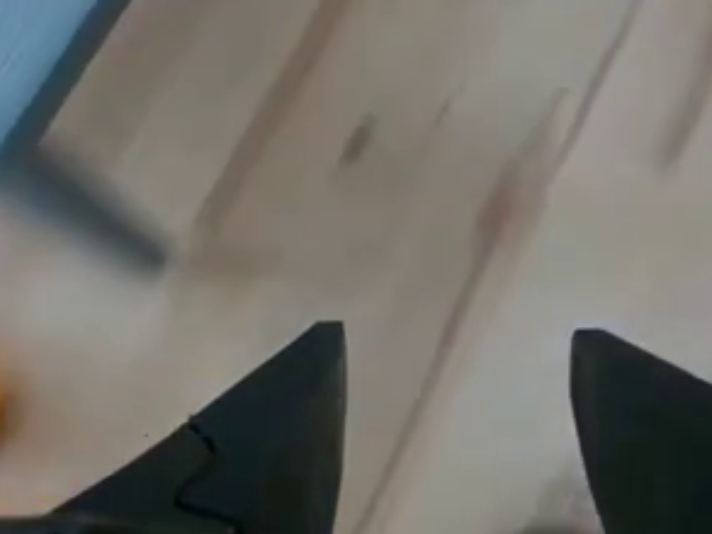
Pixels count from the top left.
depth from camera for the surface at (x=540, y=493)
I need it in centimetres. Number only. -> 30.1
Where along the depth axis is the surface at (x=494, y=280), counting from the camera? I need it in centimetres. Number only. -> 32.2
Tell me if the surface at (x=159, y=76) is nearer to the camera than 90 centimetres. Answer yes or no. -> yes
